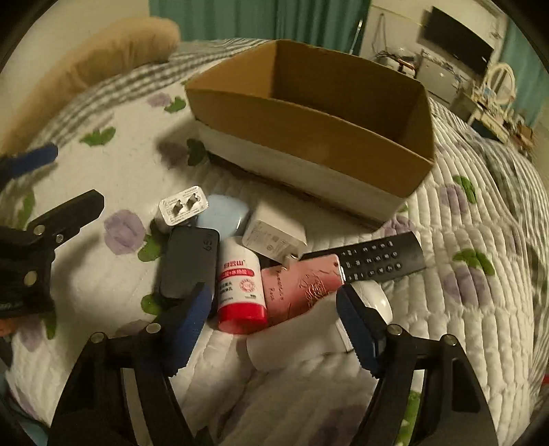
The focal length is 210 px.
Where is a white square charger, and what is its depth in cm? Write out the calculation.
Pixel: (275, 233)
Endpoints: (249, 221), (306, 248)
Apparent span = √((306 − 249)² + (248 − 221)²) = 63 px
Real span ≈ 5.0 cm
Depth = focal length × real span ÷ apparent span = 210 × 5.0 ÷ 63 = 16.7 cm
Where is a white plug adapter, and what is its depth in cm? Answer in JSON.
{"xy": [184, 208], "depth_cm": 15.4}
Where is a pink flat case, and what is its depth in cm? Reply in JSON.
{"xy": [299, 288], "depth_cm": 16.4}
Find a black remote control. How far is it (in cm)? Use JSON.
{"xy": [377, 257], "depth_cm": 17.5}
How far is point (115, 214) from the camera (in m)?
0.153
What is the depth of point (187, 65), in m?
0.278
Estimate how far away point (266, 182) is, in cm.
21.8
